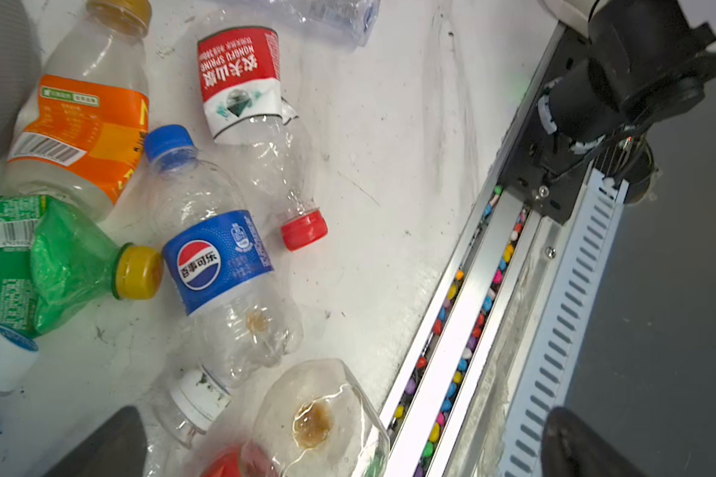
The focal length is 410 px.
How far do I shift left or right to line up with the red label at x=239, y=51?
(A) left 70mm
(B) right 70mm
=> A
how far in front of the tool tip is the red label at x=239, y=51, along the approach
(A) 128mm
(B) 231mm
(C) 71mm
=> B
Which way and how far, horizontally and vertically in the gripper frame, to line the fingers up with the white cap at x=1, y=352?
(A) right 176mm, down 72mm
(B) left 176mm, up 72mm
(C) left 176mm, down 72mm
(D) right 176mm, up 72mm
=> C
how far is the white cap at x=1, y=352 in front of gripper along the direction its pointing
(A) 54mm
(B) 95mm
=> B
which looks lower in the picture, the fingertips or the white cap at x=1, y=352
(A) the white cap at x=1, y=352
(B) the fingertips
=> B
